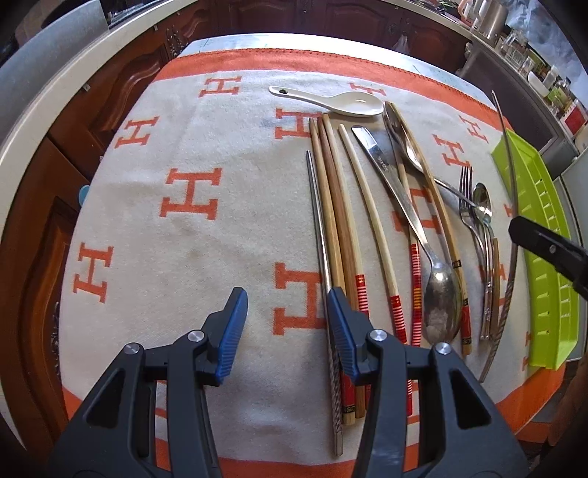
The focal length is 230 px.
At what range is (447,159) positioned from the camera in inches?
7.31

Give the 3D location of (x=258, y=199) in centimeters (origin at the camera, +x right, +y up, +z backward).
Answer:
(-2.1, 2.2, -15.7)

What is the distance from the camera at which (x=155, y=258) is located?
0.14 metres

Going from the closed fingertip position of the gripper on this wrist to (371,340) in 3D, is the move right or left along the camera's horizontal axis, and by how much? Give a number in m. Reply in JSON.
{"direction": "right", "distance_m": 0.031}

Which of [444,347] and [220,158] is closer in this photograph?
[444,347]

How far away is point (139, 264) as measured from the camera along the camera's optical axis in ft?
0.44

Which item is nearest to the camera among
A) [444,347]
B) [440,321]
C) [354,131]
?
[444,347]

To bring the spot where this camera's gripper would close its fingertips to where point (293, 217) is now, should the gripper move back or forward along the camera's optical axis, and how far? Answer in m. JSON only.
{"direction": "forward", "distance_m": 0.022}

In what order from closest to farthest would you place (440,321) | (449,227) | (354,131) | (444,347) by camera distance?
(444,347) → (440,321) → (449,227) → (354,131)

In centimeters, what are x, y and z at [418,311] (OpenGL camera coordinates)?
(8.8, -5.4, -12.7)

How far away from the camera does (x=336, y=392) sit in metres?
0.11

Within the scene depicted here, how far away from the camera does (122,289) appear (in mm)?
127

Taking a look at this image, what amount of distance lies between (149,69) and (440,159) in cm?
52.5

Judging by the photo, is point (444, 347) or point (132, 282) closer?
point (444, 347)

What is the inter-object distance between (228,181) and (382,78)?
255mm

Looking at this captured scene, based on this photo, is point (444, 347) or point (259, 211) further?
point (259, 211)

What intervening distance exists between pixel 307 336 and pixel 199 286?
73 millimetres

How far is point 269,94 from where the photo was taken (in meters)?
0.20

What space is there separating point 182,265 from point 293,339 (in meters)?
0.09

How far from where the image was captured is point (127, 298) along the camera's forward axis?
0.12 m

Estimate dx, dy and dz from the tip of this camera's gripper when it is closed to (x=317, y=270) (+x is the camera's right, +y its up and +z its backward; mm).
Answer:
(19, 10, -9)

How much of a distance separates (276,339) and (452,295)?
123mm

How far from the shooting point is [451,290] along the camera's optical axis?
0.12 meters

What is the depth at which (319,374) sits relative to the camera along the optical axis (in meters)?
0.12

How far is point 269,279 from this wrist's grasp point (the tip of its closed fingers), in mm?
13

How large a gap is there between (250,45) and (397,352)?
1.362 feet

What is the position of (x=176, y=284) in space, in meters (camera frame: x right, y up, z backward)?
(-0.073, -0.034, -0.132)
